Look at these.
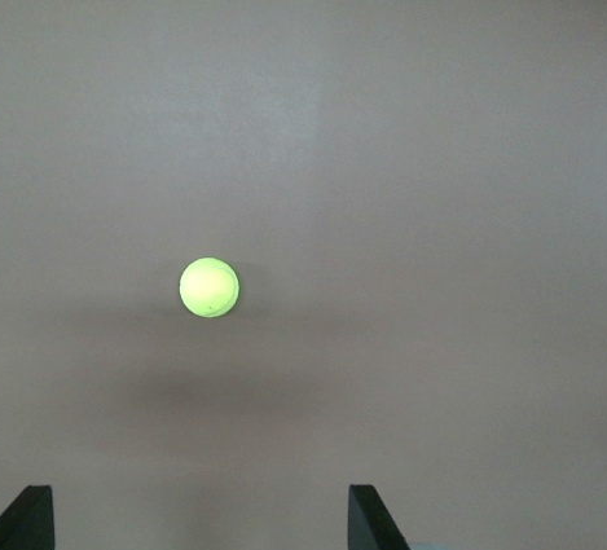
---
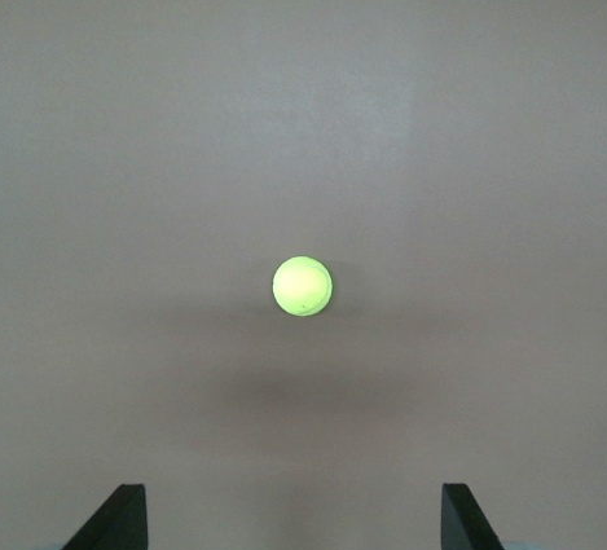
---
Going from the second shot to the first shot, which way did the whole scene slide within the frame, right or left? left
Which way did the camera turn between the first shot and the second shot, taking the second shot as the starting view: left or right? right
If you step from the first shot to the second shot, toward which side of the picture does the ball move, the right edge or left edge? right edge
